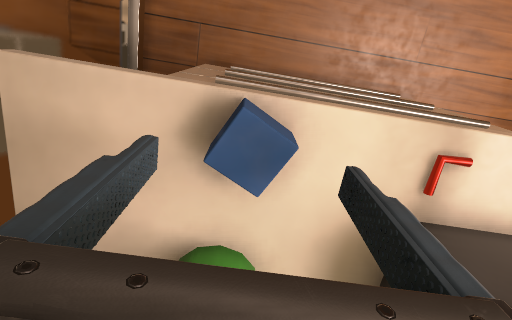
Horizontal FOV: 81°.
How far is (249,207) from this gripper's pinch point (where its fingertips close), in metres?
0.13

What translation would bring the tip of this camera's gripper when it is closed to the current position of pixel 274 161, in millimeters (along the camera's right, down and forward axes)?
(19, -4, 50)

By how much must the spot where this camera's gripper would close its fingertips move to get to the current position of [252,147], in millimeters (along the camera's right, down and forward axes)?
(0, -16, 45)

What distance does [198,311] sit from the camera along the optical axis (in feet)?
0.20

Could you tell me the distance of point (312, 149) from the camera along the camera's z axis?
12.10 inches

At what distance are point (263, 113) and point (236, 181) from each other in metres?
0.07

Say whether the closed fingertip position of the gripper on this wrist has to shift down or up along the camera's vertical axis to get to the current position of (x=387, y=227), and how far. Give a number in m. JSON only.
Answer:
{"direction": "down", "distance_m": 0.027}

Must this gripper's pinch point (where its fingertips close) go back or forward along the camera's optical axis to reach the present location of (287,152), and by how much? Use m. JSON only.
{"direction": "forward", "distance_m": 0.047}

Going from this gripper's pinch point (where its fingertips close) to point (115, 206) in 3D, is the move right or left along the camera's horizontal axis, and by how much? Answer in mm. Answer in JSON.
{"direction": "left", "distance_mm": 63}

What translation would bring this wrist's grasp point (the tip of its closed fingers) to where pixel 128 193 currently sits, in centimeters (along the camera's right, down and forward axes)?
(-6.4, 1.3, -5.1)

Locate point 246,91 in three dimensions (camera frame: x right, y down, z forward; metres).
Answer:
(-0.009, -0.066, 0.288)

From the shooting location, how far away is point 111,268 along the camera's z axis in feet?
0.23

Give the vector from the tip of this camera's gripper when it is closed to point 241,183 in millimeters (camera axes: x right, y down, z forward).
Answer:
(-10, 16, 57)

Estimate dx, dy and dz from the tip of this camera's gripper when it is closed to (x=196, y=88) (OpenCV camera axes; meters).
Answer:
(-0.054, -0.073, 0.077)

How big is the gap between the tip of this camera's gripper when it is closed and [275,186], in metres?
0.12

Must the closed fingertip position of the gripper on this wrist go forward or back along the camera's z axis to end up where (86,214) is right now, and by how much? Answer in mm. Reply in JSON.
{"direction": "back", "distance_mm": 94}

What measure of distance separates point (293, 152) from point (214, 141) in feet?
0.24

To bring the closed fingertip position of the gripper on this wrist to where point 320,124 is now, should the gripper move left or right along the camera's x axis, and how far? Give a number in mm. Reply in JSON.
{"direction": "right", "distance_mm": 67}

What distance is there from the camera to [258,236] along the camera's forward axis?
34.3 centimetres

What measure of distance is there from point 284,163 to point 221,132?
0.205ft
